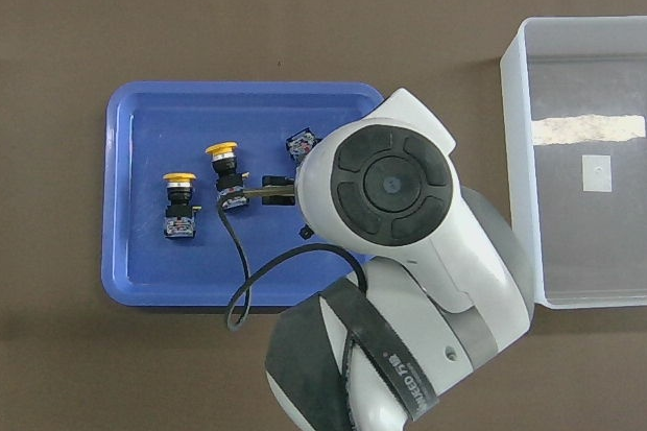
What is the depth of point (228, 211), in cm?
87.0
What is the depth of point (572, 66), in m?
0.898
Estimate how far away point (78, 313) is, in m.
0.858
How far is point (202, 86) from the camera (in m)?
0.872
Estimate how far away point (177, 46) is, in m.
0.904
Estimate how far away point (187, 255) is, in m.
0.864
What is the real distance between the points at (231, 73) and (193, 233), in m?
0.208
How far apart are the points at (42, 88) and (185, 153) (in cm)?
19.8
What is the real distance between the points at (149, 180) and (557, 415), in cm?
56.6
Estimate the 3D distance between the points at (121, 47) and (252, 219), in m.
0.274
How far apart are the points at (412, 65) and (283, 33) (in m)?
0.169
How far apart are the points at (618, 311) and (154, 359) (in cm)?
59.4
